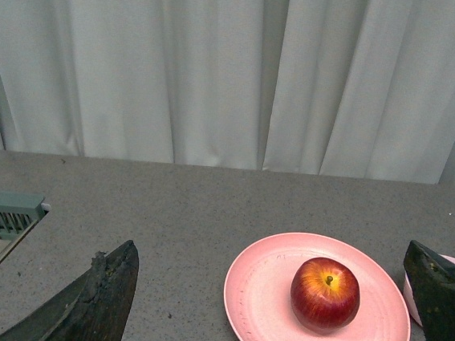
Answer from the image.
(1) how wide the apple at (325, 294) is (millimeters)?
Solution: 76 millimeters wide.
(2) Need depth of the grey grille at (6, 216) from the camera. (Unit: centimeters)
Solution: Somewhere near 59 centimeters.
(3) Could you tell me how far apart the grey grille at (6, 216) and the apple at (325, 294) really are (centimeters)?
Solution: Somewhere around 58 centimeters.
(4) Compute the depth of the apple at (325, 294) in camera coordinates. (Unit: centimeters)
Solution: Depth: 34 centimeters.
